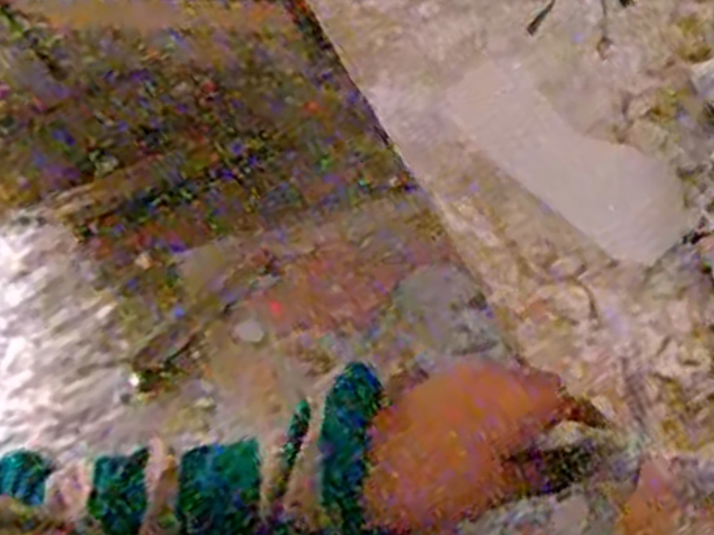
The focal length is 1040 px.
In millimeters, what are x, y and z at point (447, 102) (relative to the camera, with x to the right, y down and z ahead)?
(52, -95, 594)

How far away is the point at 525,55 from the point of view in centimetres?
59.4

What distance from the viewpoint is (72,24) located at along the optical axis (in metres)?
1.365

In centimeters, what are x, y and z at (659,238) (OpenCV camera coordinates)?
(16.6, -1.5, 55.1)

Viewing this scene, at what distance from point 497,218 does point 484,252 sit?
21mm

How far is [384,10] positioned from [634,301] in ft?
0.765

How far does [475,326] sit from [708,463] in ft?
0.475

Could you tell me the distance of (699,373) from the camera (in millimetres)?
532

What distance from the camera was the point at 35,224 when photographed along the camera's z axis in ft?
4.836

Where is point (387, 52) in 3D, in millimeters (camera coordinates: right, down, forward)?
(19, -128, 615)

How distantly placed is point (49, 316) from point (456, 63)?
97.3cm

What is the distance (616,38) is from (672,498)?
0.276 metres

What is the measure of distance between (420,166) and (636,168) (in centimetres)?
12.2

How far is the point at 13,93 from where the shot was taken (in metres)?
1.438

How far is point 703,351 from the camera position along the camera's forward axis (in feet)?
1.750

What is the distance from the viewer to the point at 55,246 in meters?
1.467

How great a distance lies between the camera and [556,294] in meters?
0.558

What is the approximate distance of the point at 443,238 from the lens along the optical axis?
0.582m
